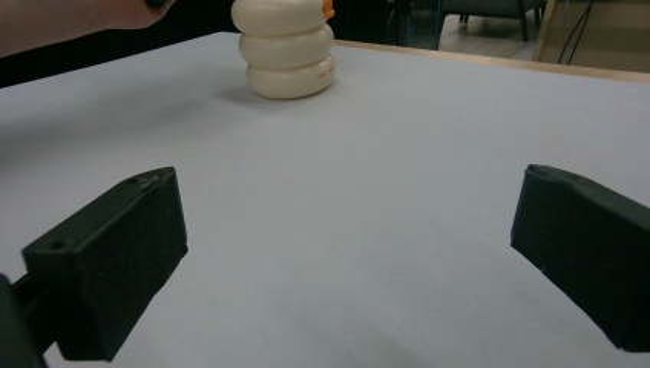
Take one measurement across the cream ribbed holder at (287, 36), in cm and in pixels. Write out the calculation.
Real size ≈ 9.3 cm
Opposite edges: (239, 49), (328, 49)
Apparent size = 328 - 239 = 89 px
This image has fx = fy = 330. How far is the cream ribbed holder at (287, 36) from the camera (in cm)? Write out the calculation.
Depth = focal length * real size / apparent size = 330 * 9.3 / 89 = 34.5 cm
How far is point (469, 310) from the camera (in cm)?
14.4
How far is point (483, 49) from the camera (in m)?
2.781
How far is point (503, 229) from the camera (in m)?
0.181
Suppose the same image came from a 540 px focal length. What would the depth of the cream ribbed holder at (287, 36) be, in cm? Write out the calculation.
Depth = focal length * real size / apparent size = 540 * 9.3 / 89 = 56.4 cm
